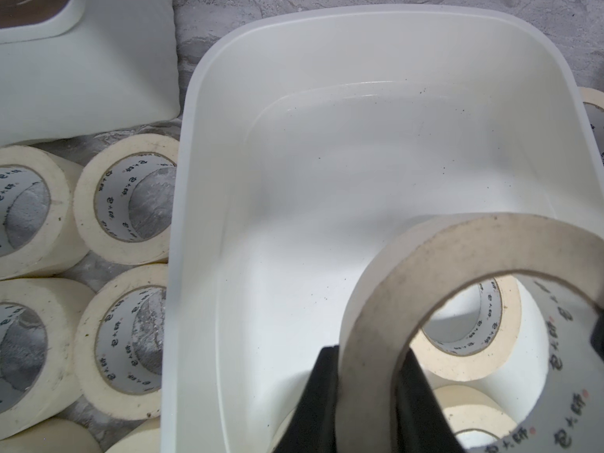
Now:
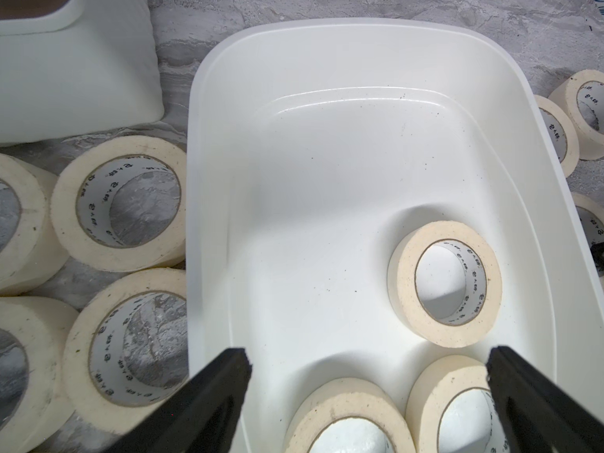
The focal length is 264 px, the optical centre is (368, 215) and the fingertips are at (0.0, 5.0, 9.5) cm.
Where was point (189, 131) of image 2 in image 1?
[182, 132]
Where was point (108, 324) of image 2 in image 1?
[115, 313]
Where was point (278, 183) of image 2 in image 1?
[282, 183]
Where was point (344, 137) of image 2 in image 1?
[354, 136]
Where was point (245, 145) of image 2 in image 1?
[253, 143]
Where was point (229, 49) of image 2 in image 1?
[228, 46]
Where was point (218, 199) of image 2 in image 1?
[213, 199]
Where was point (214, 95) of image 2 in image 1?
[212, 94]
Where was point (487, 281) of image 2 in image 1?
[503, 308]
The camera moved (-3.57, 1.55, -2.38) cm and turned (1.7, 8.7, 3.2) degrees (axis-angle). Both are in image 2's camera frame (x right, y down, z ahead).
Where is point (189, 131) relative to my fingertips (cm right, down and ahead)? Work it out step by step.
In image 1: (182, 132)
Lens distortion: small
Corrected for the turn = (182, 132) rotated by (-1.7, -8.7, -3.2) degrees = (111, 143)
Shift in x = 111 - 189 = -78 px
Pixels from centre = 111 - 368 = -257 px
Depth = (focal length * move right - pixels from centre * move ahead) / shift = (264 * (-3.57) - (-257) * (-2.38)) / (-78) = (-942.48 - 611.66) / (-78) = -1554.14 / (-78) = 19.9 cm
Right of the camera: about -13.5 cm
Down from the camera: about -5.9 cm
From the fingertips = (right, down, depth) - fingertips = (-13.5, -5.9, 19.9) - (0.0, 5.0, 9.5) = (-13.5, -10.9, 10.4) cm
If I closed now, would that point be between the fingertips? no
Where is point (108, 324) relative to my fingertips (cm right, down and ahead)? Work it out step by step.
In image 1: (115, 313)
Lens distortion: small
Corrected for the turn = (115, 313) rotated by (-1.7, -8.7, -3.2) degrees = (27, 359)
Shift in x = 27 - 108 = -81 px
Pixels from centre = 27 - 368 = -341 px
Depth = (focal length * move right - pixels from centre * move ahead) / shift = (264 * (-3.57) - (-341) * (-2.38)) / (-81) = (-942.48 - 811.58) / (-81) = -1754.06 / (-81) = 21.7 cm
Right of the camera: about -21.4 cm
Down from the camera: about 8.5 cm
From the fingertips = (right, down, depth) - fingertips = (-21.4, 8.5, 21.7) - (0.0, 5.0, 9.5) = (-21.4, 3.5, 12.2) cm
If I closed now, would that point be between the fingertips? no
